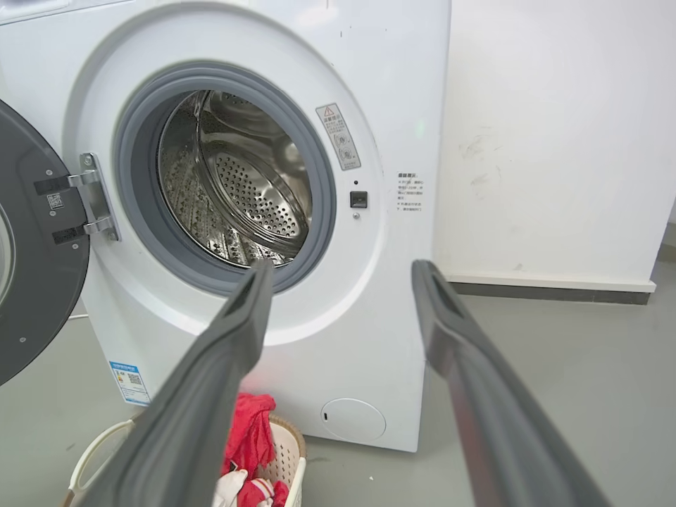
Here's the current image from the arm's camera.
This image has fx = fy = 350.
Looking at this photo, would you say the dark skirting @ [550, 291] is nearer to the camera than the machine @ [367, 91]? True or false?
False
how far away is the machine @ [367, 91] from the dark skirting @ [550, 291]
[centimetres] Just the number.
95.7
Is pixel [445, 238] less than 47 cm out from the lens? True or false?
False
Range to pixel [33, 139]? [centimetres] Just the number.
45.1
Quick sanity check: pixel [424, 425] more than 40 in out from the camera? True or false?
False
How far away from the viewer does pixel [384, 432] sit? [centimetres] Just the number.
61.0
